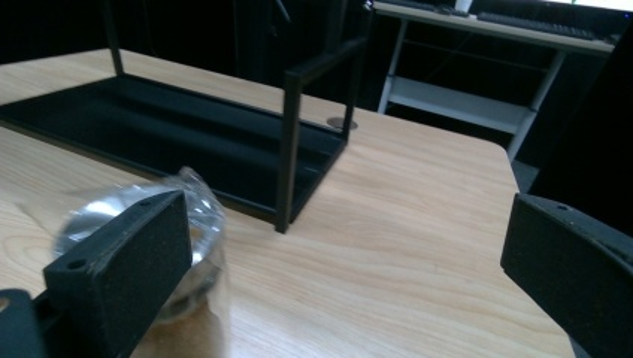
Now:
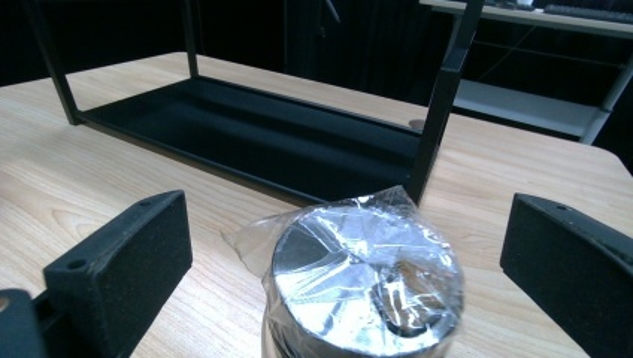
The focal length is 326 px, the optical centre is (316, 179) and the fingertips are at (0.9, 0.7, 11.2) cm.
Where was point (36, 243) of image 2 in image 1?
out of view
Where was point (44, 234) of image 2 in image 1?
out of view
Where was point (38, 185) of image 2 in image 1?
out of view
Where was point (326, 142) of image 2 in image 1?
[241, 139]
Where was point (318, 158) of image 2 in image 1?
[230, 155]
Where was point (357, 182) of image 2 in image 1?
[263, 177]
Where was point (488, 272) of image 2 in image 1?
[358, 250]
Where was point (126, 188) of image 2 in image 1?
[23, 183]
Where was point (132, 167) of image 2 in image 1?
[35, 163]
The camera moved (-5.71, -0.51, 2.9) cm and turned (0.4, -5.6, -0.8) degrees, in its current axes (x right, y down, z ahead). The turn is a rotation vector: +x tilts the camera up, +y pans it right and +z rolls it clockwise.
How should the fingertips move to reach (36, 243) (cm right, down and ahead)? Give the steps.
In image 1: out of view, so can't triangulate
Estimated depth ≈ 18.8 cm
Right of the camera ≈ -16.3 cm
Down from the camera ≈ 3.8 cm
From the fingertips = (right, down, depth) - fingertips = (-16.3, 3.8, 18.8) - (0.9, 0.7, 11.2) = (-17.2, 3.1, 7.6) cm
If I closed now, would that point be between the fingertips? no
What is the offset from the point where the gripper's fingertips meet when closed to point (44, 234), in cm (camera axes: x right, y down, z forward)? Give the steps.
In image 1: out of view, so can't triangulate
Estimated depth ≈ 19.3 cm
Right of the camera ≈ -16.3 cm
Down from the camera ≈ 3.4 cm
From the fingertips = (right, down, depth) - fingertips = (-16.3, 3.4, 19.3) - (0.9, 0.7, 11.2) = (-17.2, 2.7, 8.1) cm
If I closed now, would that point be between the fingertips? no
